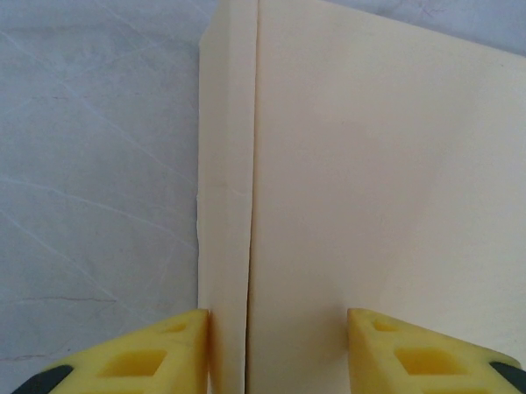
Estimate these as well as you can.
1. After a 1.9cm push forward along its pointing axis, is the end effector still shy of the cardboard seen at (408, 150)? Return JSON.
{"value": true}
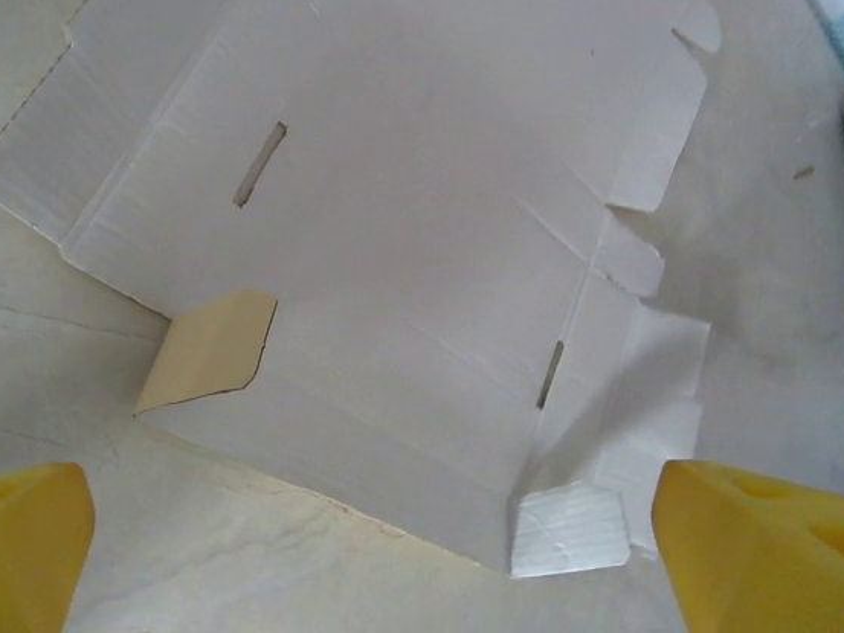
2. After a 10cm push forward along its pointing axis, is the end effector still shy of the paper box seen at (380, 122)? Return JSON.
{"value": true}
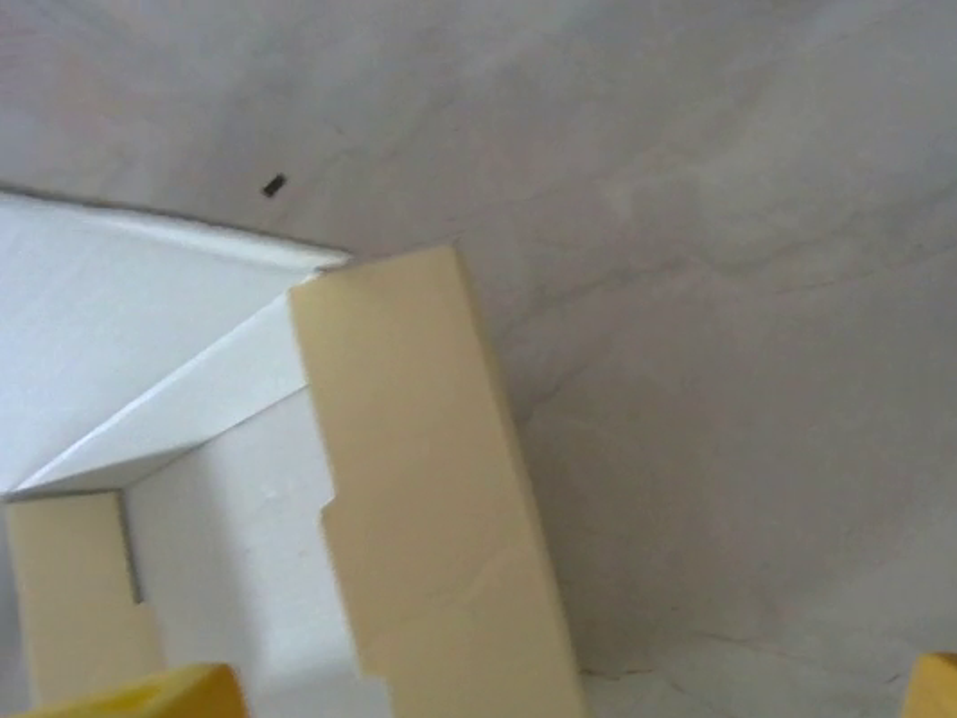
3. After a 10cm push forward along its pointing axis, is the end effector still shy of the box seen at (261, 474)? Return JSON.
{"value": true}
